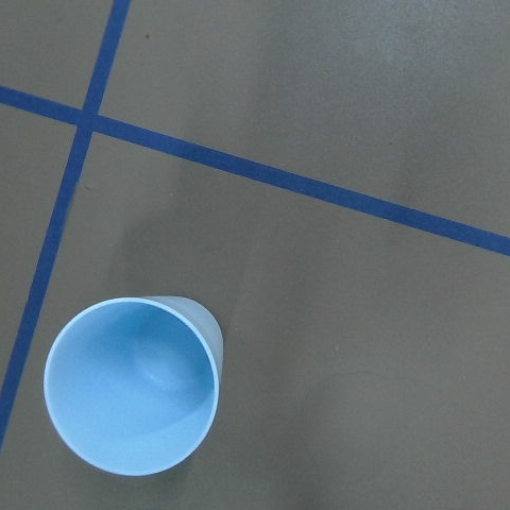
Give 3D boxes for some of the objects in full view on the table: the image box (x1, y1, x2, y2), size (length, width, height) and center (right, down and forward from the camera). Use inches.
light blue cup: [44, 296, 222, 476]; [2.9, 2.9, 3.1]; [-2.1, 2.2, 10.0] in

